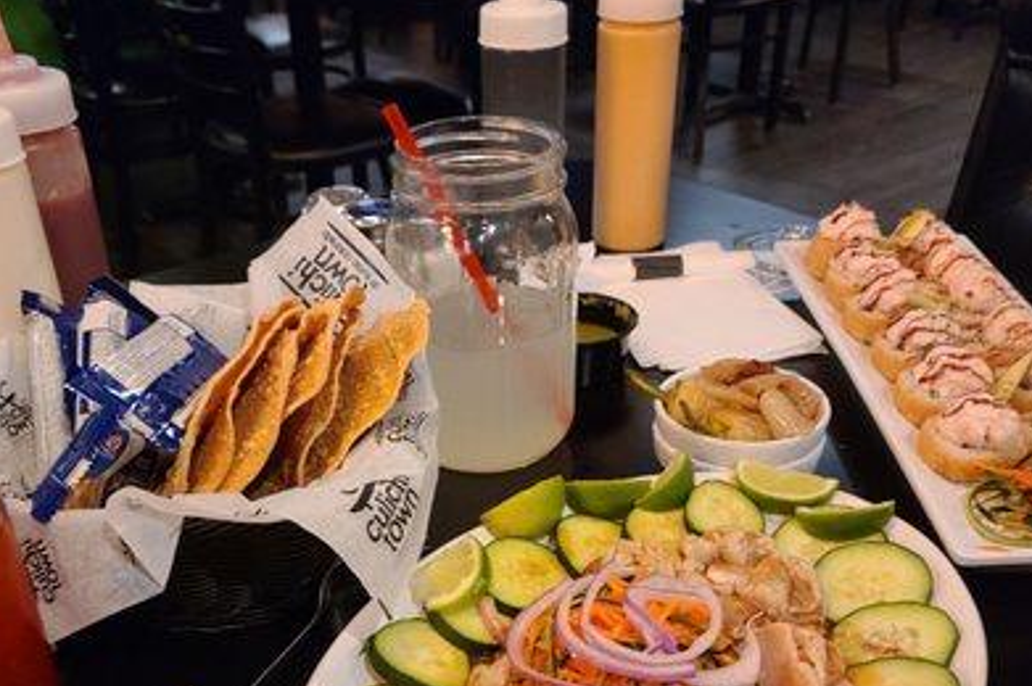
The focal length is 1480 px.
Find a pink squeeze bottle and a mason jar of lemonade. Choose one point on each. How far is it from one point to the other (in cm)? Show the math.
Pink squeeze bottle: pixel (46, 151), depth: about 81.2 cm
Mason jar of lemonade: pixel (518, 265), depth: about 78.8 cm
Difference across the image: about 26.7 cm
Depth difference = 81.2 - 78.8 = 2.4 cm
Distance = sqrt(difference across the image^2 + depth difference^2) = sqrt(26.7^2 + 2.4^2) = 26.8 cm
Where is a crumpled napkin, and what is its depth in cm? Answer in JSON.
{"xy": [698, 310], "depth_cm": 94.5}
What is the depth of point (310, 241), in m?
0.750
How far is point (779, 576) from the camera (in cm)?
66.5
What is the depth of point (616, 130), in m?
1.034
